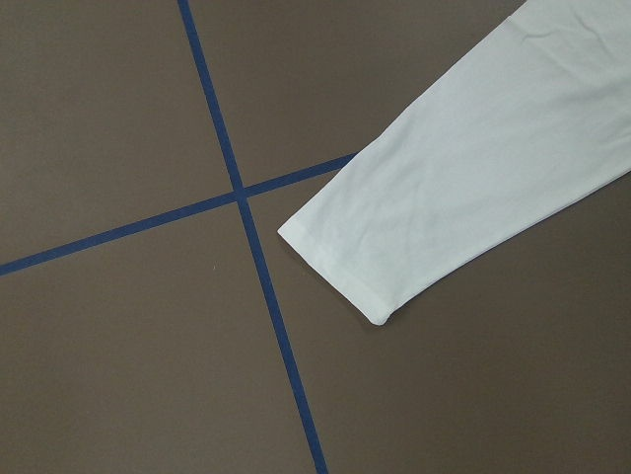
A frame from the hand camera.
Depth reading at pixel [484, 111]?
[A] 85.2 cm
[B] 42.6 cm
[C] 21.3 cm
[B]
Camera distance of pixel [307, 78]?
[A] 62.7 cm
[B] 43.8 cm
[B]
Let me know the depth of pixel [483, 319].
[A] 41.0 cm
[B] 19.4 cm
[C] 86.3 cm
[A]
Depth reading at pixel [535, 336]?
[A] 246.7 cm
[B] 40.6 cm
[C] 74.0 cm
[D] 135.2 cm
[B]
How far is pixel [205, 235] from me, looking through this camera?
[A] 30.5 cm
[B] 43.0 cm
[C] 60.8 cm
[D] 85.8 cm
[B]
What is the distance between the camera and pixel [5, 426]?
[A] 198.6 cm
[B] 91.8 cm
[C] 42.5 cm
[C]
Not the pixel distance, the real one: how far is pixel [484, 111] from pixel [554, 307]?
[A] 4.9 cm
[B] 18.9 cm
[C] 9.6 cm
[B]
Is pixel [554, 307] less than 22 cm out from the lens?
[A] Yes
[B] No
[B]
